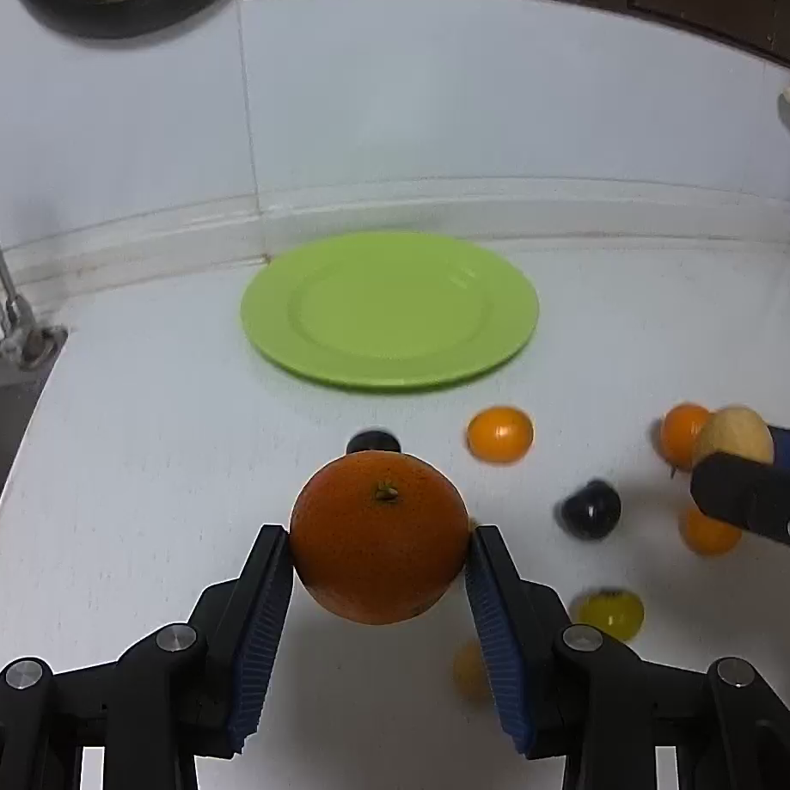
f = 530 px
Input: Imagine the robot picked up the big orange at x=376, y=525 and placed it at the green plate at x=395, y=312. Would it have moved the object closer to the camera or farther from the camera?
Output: farther
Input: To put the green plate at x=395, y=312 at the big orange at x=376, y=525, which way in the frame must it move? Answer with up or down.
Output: down
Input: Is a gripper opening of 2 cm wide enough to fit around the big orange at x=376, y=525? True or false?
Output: false
